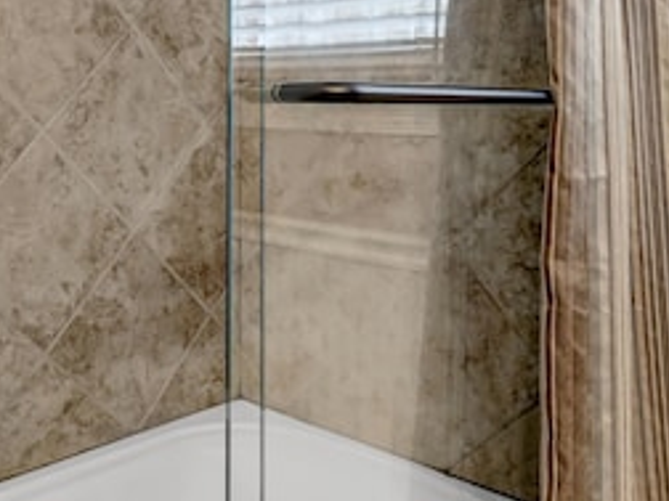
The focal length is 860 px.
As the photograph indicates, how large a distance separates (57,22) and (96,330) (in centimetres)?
53

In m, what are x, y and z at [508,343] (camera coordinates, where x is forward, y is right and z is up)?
(1.11, 0.21, -0.11)

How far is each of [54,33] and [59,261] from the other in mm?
378

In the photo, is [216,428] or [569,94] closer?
[569,94]

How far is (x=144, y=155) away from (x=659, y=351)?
0.88 meters

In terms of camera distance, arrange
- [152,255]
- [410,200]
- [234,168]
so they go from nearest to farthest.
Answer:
1. [234,168]
2. [410,200]
3. [152,255]

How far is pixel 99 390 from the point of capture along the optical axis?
4.97 ft

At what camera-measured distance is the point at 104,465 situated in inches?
57.4

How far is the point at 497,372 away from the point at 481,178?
0.80ft

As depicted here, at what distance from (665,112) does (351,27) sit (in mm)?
492

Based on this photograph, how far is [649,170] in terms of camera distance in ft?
3.66

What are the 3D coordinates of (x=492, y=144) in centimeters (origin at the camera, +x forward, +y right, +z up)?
(104, 18, 13)

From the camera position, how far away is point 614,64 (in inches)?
41.2

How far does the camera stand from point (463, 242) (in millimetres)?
1054

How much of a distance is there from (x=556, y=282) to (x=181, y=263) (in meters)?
0.79

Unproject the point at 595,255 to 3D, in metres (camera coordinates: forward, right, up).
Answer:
(1.03, 0.29, 0.00)

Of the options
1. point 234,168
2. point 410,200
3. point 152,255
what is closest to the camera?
point 234,168

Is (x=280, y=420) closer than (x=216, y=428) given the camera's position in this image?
Yes

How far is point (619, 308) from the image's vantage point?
1.06 meters

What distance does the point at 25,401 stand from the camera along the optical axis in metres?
1.40

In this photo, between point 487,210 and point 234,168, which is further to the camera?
point 487,210

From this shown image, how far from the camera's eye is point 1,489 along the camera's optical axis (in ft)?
4.47

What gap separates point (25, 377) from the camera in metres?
1.39
